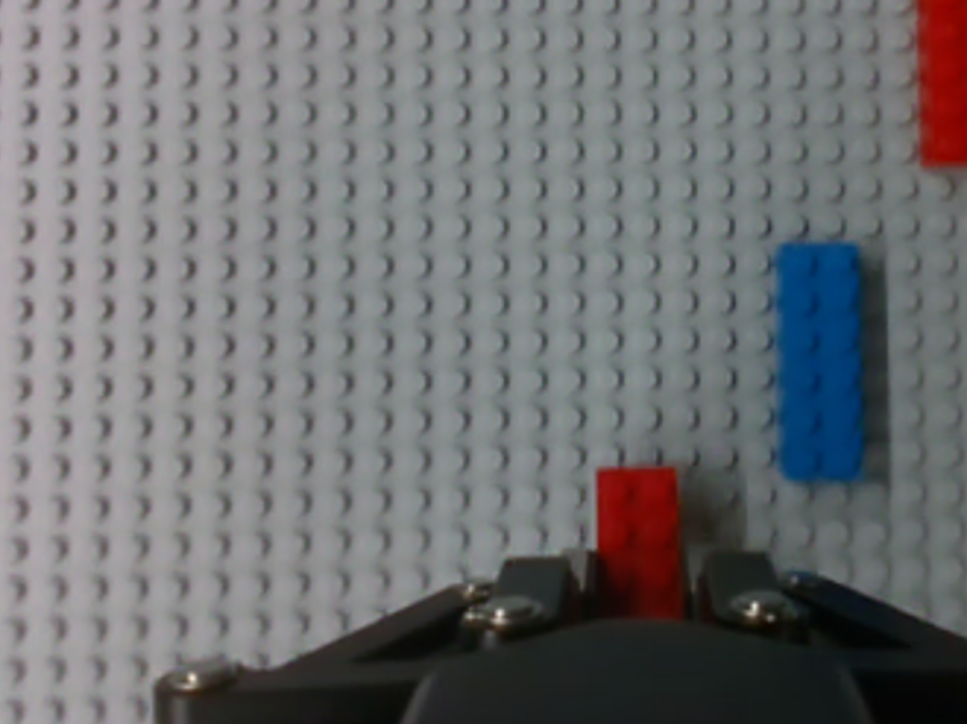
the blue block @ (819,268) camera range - 26.9 cm
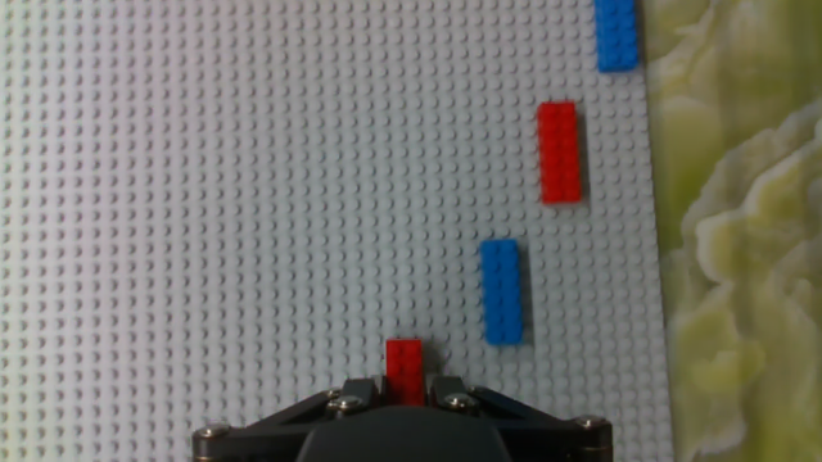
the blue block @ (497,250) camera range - 26.8 cm
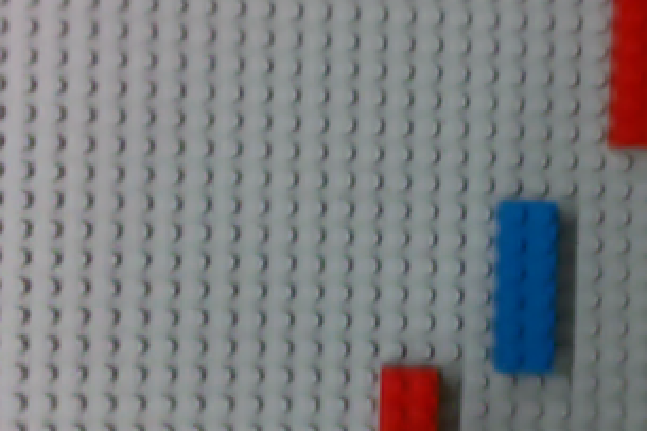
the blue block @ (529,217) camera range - 26.3 cm
